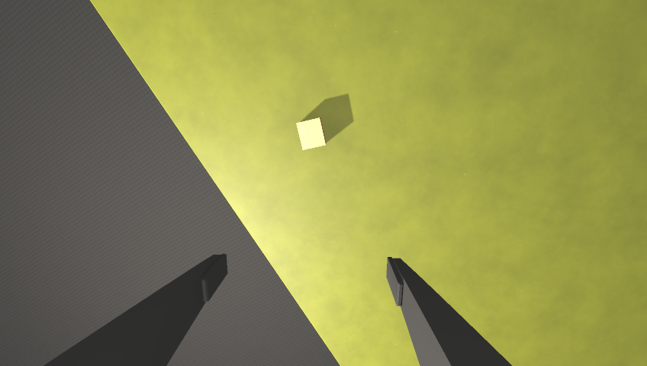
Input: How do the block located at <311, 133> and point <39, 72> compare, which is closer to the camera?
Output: The block located at <311, 133>
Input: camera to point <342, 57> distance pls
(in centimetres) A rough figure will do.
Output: 36 cm
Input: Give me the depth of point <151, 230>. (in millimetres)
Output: 1306 mm
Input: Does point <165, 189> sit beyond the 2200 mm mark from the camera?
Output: No
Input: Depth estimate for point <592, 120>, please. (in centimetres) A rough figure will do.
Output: 37 cm
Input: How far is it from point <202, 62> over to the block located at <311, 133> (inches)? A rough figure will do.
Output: 7 in
